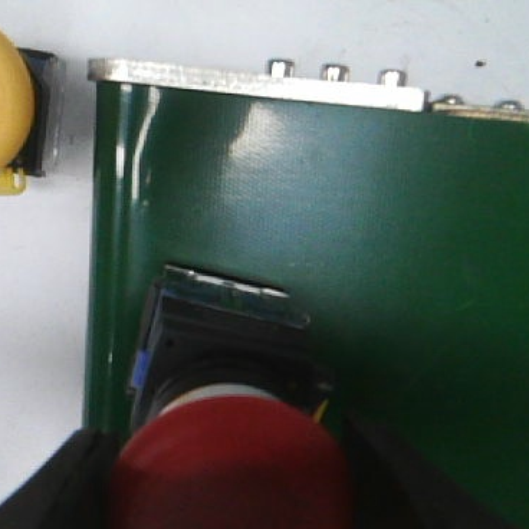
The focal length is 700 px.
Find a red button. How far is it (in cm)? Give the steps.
Location: (230, 488)
Edge pixels: (111, 505), (350, 505)
Apparent size = 350 - 111 = 239 px
Physical size ≈ 3.8 cm
Depth = focal length · physical size / apparent size = 700 · 3.8 / 239 = 11.1 cm
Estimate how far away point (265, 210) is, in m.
0.17
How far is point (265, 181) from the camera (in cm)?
17.2
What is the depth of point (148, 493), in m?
0.11
